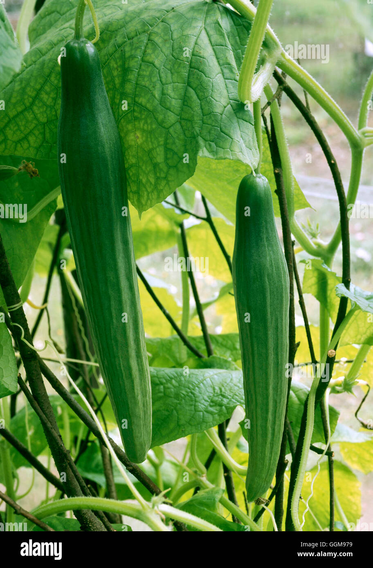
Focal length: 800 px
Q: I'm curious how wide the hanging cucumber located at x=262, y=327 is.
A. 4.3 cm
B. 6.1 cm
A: A
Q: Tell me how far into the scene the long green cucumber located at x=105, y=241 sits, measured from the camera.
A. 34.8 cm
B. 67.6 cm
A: B
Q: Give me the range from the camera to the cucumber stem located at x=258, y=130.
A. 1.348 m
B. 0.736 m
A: B
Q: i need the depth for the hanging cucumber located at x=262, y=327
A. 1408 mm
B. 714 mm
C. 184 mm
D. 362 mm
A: B
